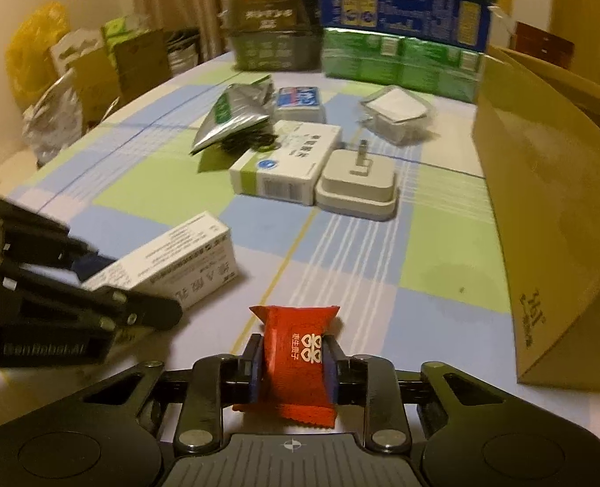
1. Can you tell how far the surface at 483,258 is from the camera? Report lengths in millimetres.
approximately 220 millimetres
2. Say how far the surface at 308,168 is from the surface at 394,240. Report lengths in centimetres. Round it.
approximately 9 centimetres
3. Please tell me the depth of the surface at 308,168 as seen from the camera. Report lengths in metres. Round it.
approximately 0.26 metres
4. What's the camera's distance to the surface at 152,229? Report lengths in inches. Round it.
approximately 10 inches
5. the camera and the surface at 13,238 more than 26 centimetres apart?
no
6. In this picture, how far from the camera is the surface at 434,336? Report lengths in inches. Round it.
approximately 7 inches
